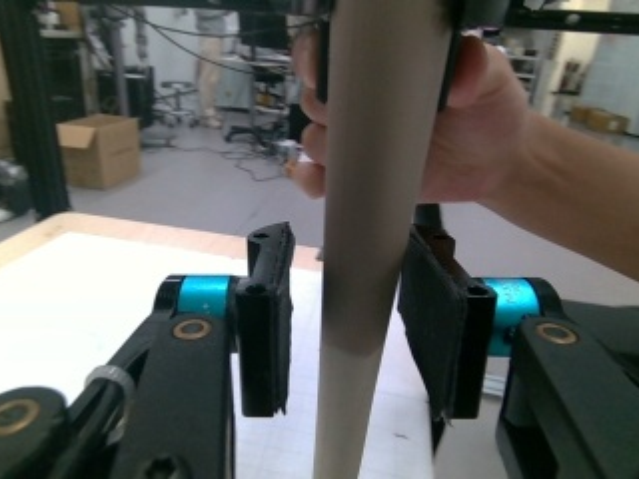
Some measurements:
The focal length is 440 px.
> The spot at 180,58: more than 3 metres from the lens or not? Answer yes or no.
yes
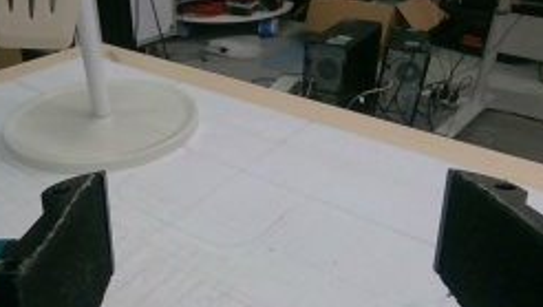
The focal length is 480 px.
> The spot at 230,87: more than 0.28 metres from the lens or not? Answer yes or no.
yes
